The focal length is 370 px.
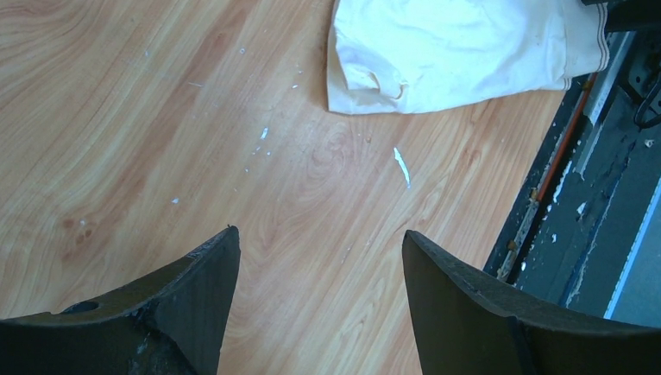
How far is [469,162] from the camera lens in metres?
0.306

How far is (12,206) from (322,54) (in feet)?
0.674

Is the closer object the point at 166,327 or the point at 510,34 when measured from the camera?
the point at 166,327

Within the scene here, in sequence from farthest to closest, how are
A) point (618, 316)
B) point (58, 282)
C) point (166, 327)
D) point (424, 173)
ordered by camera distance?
point (618, 316) > point (424, 173) > point (58, 282) > point (166, 327)

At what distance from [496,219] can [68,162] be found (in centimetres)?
31.2

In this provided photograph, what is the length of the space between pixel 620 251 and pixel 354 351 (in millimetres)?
292

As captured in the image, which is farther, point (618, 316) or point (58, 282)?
point (618, 316)

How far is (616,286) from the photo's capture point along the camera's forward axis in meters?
0.368

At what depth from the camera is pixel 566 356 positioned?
2.01 inches

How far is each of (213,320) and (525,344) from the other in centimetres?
8.6

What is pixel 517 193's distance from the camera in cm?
32.5

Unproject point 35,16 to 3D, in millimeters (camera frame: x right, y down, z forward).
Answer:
(-161, -93, 200)

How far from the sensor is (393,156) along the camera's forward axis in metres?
0.281

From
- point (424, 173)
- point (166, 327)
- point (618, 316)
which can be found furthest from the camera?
point (618, 316)

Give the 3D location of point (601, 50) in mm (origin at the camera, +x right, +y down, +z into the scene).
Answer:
(239, -121, 332)

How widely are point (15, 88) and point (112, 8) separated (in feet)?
0.225

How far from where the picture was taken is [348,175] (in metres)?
0.268

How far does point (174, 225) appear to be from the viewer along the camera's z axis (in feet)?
0.745

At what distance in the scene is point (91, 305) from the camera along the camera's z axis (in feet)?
0.243

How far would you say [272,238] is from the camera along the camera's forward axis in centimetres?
24.9

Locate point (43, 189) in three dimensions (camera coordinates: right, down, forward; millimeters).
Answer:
(-159, 1, 202)

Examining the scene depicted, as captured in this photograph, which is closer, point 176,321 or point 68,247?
point 176,321

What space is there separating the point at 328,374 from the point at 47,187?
8.47 inches
